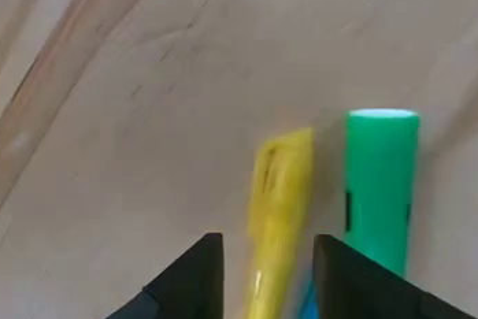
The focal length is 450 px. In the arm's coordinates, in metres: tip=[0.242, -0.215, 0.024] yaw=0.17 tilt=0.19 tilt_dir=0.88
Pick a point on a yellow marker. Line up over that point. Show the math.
Yellow marker: pixel (284, 160)
Where the gripper would land: (261, 234)
Gap right in the picture ≈ 0.006 m
Gap up in the picture ≈ 0.021 m
Picture right, in the arm's axes = (cos(yaw), sin(yaw)) = (cos(0.17), sin(0.17)) = (0.986, 0.169)
Picture up, in the arm's axes = (-sin(yaw), cos(yaw)) = (-0.169, 0.986)
Move = gap right × picture right + gap up × picture up = 0.006 × (0.986, 0.169) + 0.021 × (-0.169, 0.986) = (0.002, 0.022) m
Goal = tip + move = (0.242, -0.215) + (0.002, 0.022) = (0.244, -0.193) m
Distance to move = √(0.002² + 0.022²) = 0.022 m
Already lined up (within 0.02 m)? 0.022 ≥ 0.02, so no
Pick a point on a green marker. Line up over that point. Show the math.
Green marker: pixel (382, 129)
Where the gripper would land: (261, 234)
Gap right in the picture ≈ 0.029 m
Gap up in the picture ≈ 0.031 m
Picture right, in the arm's axes = (cos(yaw), sin(yaw)) = (cos(0.17), sin(0.17)) = (0.986, 0.169)
Picture up, in the arm's axes = (-sin(yaw), cos(yaw)) = (-0.169, 0.986)
Move = gap right × picture right + gap up × picture up = 0.029 × (0.986, 0.169) + 0.031 × (-0.169, 0.986) = (0.023, 0.035) m
Goal = tip + move = (0.242, -0.215) + (0.023, 0.035) = (0.265, -0.180) m
Distance to move = √(0.023² + 0.035²) = 0.042 m
Already lined up (within 0.02 m)? 0.042 ≥ 0.02, so no
